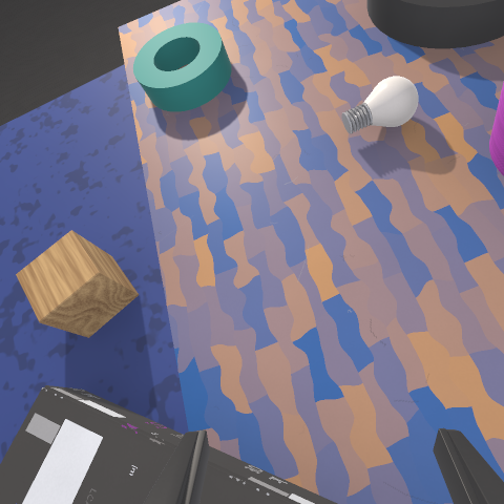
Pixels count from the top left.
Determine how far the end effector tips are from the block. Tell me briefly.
roughly 11.8cm
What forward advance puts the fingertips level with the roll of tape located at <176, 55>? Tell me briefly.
Roughly 20.9cm.
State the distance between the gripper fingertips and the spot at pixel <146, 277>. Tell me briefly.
roughly 12.1cm
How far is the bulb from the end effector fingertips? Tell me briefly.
15.1cm.
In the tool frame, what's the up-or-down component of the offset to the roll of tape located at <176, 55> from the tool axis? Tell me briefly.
Target offset 11.1cm up.
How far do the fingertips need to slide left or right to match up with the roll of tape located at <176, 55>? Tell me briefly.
Roughly 8.6cm to the left.
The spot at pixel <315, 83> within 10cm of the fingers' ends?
no
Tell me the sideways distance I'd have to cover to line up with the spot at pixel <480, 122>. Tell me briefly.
8.9cm to the right, approximately.
